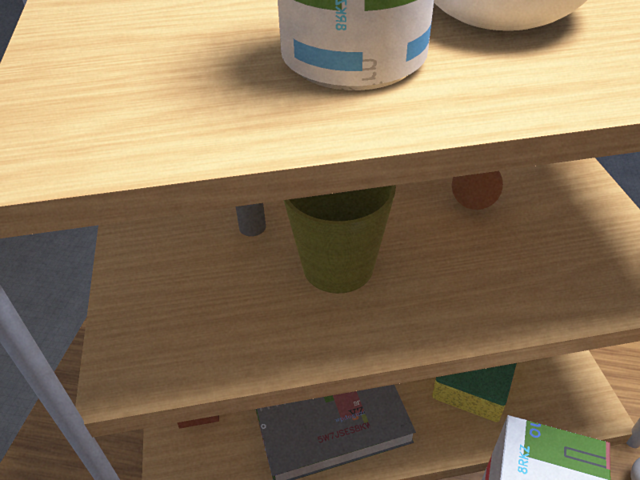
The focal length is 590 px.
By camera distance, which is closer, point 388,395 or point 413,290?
point 413,290

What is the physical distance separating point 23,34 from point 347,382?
30.7 centimetres

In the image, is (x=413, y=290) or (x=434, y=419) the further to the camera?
(x=434, y=419)

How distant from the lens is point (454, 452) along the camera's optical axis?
54.6 cm

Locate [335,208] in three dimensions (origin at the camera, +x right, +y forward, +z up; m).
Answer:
(0.012, 0.465, 0.025)

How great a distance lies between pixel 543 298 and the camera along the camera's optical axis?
1.447ft

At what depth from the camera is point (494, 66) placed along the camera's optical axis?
32.7 centimetres

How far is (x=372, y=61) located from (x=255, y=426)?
39.6 centimetres

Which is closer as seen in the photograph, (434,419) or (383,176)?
(383,176)

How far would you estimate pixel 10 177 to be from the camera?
0.868 feet

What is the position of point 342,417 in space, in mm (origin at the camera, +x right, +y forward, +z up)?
(21, 551, -167)

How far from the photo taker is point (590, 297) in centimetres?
44.1

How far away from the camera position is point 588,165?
1.823ft

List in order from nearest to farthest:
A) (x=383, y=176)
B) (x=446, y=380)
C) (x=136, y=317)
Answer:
(x=383, y=176) → (x=136, y=317) → (x=446, y=380)

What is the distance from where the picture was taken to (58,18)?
38.4cm

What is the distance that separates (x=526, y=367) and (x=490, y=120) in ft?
1.301

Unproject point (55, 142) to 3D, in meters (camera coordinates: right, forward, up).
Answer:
(-0.128, 0.284, 0.047)

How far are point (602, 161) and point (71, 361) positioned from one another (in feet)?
5.979

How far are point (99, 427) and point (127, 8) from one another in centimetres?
27.9

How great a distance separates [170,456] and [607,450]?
0.375 metres

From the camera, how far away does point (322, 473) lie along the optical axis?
0.535 m

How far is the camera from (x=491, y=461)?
48.6cm

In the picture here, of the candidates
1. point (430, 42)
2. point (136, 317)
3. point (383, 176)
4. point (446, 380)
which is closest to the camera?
point (383, 176)
